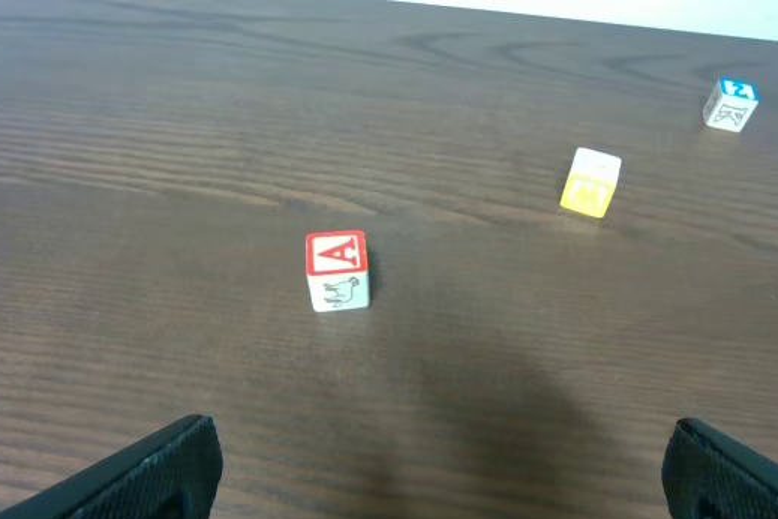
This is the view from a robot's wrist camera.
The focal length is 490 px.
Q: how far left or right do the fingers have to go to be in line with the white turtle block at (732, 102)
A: 0.243 metres to the right
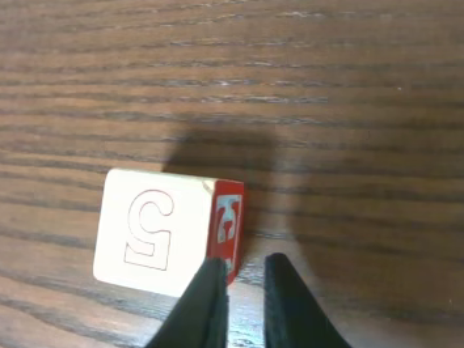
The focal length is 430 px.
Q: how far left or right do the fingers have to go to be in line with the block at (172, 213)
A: 0.016 metres to the left
